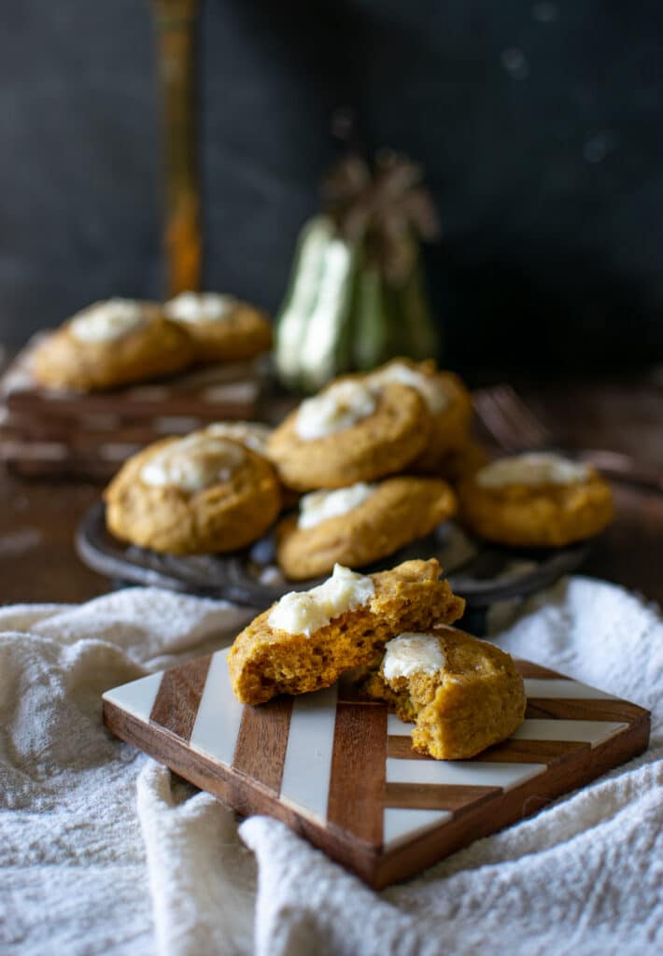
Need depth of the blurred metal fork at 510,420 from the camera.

From the viewpoint of this photo, the blurred metal fork at 510,420 is 0.729 metres away.

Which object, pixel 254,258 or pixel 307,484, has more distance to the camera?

From the camera's viewpoint, the farther of pixel 254,258 and pixel 307,484 is pixel 254,258.

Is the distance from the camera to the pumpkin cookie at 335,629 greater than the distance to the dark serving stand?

no

